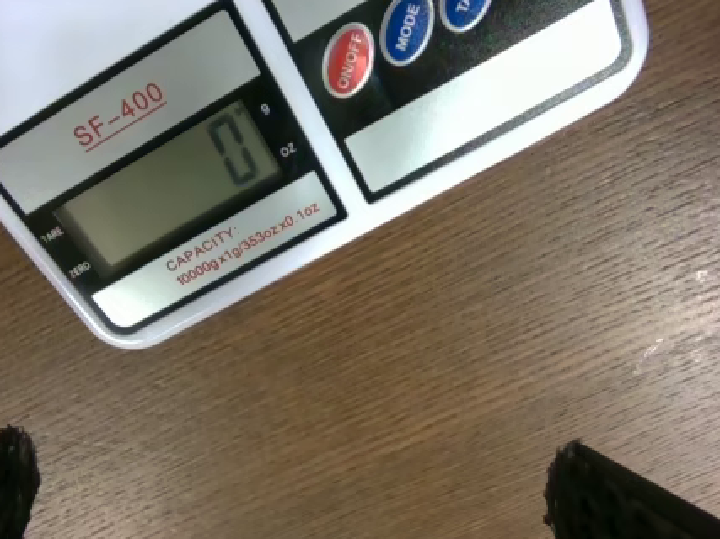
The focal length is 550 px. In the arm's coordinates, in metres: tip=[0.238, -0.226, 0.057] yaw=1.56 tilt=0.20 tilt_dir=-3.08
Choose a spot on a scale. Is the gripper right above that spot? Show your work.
Scale: pixel (191, 122)
Spot straight below the gripper: (303, 332)
Error right in the picture ≈ -0.026 m
Error up in the picture ≈ 0.059 m
Picture right, in the arm's axes = (cos(yaw), sin(yaw)) = (cos(1.56), sin(1.56)) = (0.011, 1.000)
Picture up, in the arm's axes = (-sin(yaw), cos(yaw)) = (-1.000, 0.011)
Move = error right × picture right + error up × picture up = -0.026 × (0.011, 1.000) + 0.059 × (-1.000, 0.011) = (-0.059, -0.025) m
Target = tip + move = (0.238, -0.226) + (-0.059, -0.025) = (0.179, -0.251) m
Length of the move = √((-0.059)² + (-0.025)²) = 0.064 m
Lined up (within 0.02 m)? 0.064 ≥ 0.02, so no
